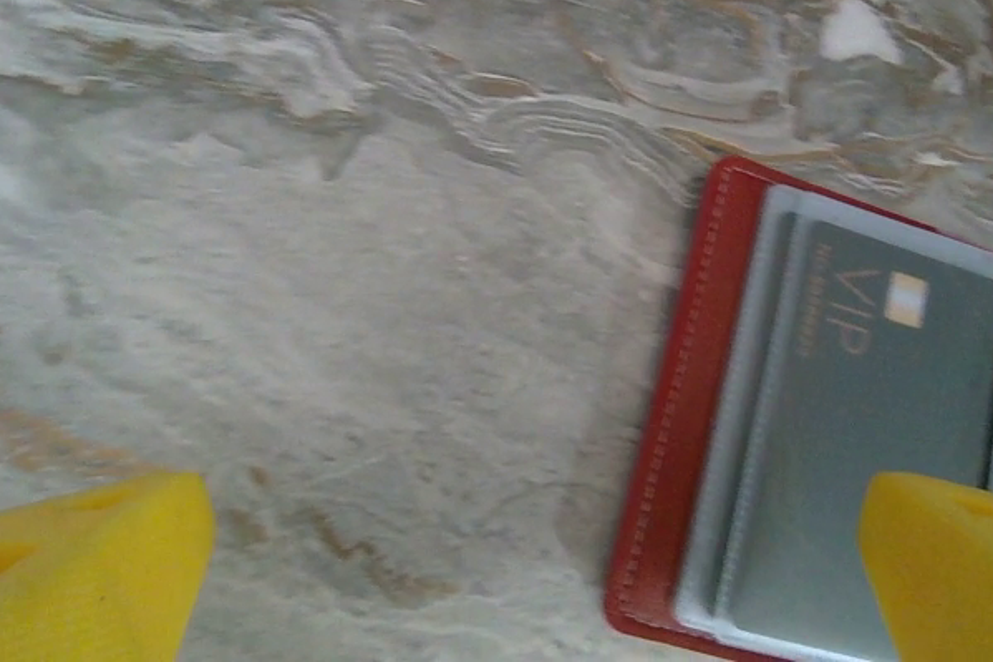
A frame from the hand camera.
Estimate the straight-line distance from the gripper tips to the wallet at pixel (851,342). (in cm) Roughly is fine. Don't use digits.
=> Nine centimetres.
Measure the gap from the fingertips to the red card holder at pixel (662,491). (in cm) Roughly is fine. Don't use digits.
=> Six centimetres.
